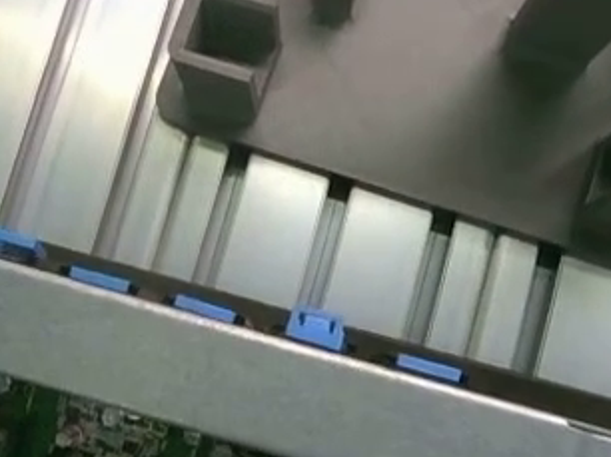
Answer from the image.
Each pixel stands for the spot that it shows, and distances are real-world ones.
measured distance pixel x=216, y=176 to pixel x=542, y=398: 5.4 inches
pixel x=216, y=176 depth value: 11.6 inches
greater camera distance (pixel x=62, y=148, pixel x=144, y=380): pixel x=62, y=148
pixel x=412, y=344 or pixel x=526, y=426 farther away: pixel x=412, y=344
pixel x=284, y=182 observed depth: 11.6 inches
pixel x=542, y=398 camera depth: 10.6 inches
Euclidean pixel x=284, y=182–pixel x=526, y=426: 7.4 inches
